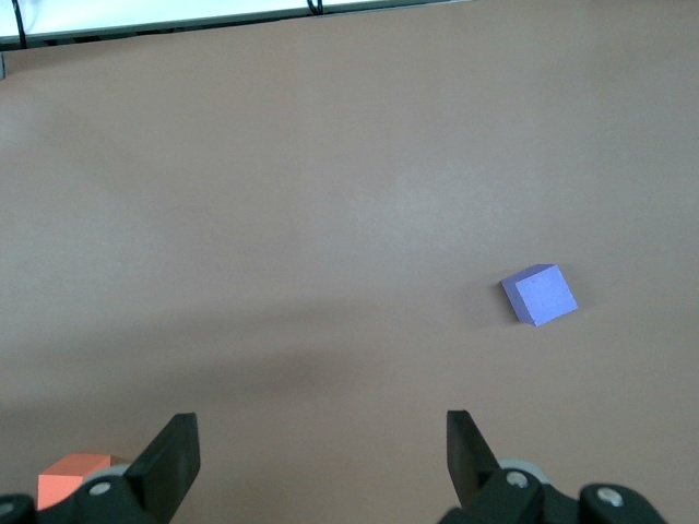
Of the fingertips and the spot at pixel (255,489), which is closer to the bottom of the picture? the spot at pixel (255,489)
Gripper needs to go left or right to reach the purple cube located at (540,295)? right
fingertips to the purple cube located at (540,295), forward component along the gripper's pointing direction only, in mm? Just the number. 362
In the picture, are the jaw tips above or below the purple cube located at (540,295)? below
